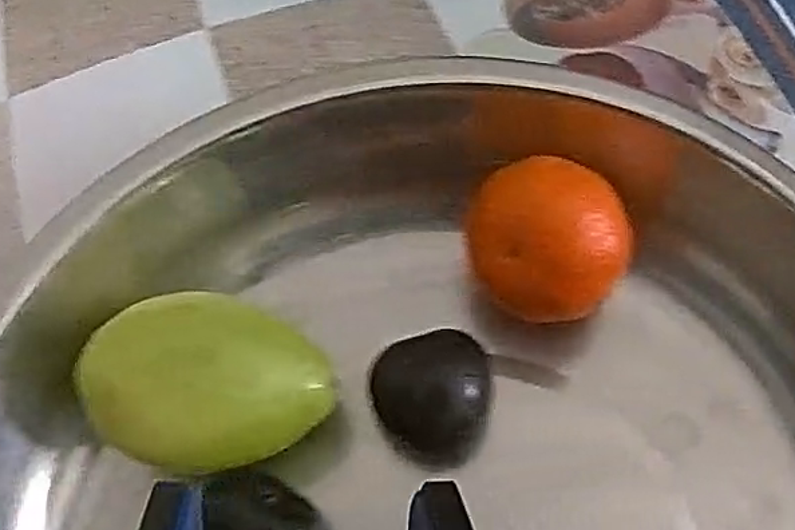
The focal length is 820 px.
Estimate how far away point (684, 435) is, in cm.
17.2
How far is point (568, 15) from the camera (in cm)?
22.7
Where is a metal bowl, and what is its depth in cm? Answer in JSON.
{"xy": [736, 473], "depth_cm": 16.5}
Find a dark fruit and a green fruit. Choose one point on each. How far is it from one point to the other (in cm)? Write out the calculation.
Dark fruit: pixel (431, 388), depth ≈ 16.9 cm
Green fruit: pixel (185, 382), depth ≈ 16.2 cm
Offset across the image ≈ 5.0 cm
Depth offset = 16.9 − 16.2 = 0.7 cm
Total distance = √(offset across the image² + depth offset²) = √(5.0² + 0.7²) = 5.0 cm
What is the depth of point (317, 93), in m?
0.187
